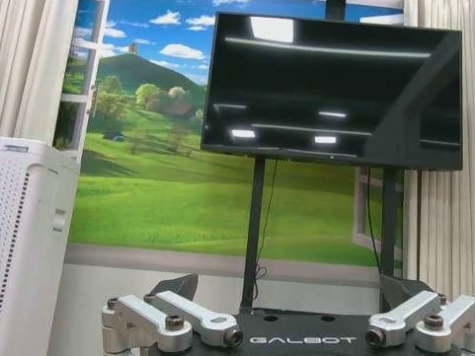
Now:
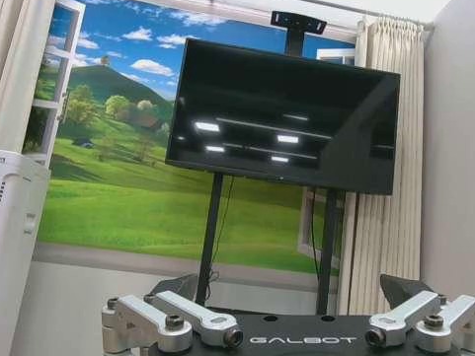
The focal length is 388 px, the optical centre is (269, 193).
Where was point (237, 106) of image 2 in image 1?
[276, 80]
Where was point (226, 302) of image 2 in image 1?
[275, 301]
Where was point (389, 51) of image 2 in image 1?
[444, 11]
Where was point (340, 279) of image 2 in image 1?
[405, 272]
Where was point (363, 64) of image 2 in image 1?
[415, 26]
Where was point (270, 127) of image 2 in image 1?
[313, 103]
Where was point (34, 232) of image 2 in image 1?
[64, 230]
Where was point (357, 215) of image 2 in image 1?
[421, 197]
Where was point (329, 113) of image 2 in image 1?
[381, 82]
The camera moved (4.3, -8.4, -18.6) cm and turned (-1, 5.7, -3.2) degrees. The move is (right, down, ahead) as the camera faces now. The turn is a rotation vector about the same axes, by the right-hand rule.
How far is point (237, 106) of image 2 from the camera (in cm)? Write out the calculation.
Match in image 1: (276, 80)
Lens distortion: small
Without the rotation = (276, 80) rotated by (1, -5.7, 3.2) degrees = (244, 72)
Shift in y = 72 - 106 = -34 px
Pixels from centre = 72 - 193 = -121 px
Depth = (focal length * move down - pixels from centre * move ahead) / shift = (388 * (-8.4) - (-121) * (-18.6)) / (-34) = (-3259.2 - 2250.6) / (-34) = -5509.8 / (-34) = 162.1 cm
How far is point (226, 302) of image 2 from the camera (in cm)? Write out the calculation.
Match in image 1: (275, 301)
Lens distortion: small
Without the rotation = (275, 301) rotated by (1, -5.7, 3.2) degrees = (231, 293)
Shift in y = 293 - 302 = -9 px, too small to triangulate
Depth by eye: about 174.1 cm
